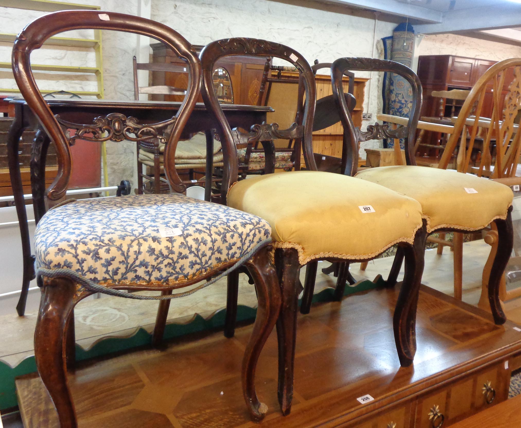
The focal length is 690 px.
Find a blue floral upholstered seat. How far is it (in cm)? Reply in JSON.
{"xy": [142, 240], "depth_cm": 133.7}
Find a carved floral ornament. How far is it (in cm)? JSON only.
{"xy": [118, 129], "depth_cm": 163.1}
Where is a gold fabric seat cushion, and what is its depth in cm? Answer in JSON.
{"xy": [327, 213], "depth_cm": 155.0}
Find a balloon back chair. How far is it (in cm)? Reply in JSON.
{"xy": [315, 209], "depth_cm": 154.3}
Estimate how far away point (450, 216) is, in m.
1.829
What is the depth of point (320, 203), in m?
1.567
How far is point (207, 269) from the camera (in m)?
1.414
